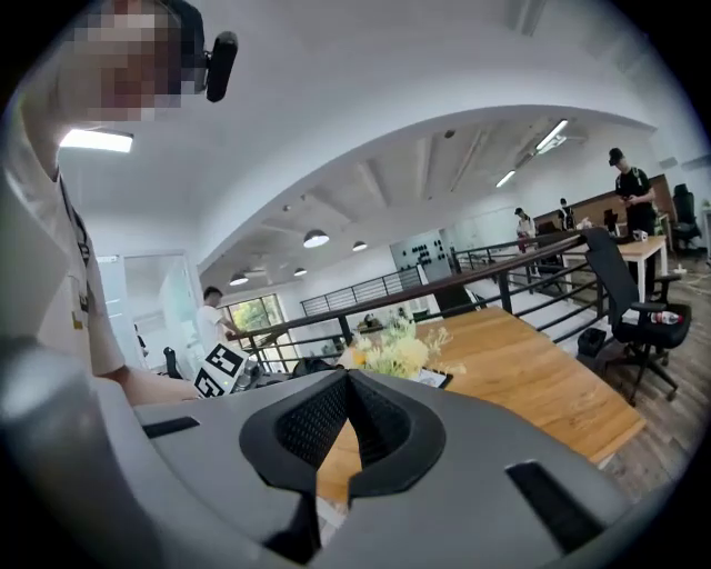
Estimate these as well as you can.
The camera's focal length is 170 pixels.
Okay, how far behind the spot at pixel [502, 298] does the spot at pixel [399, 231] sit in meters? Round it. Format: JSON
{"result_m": 5.7}

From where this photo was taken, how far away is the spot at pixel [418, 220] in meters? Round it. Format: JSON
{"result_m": 6.5}

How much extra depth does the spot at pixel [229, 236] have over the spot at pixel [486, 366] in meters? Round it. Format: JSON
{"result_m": 1.3}

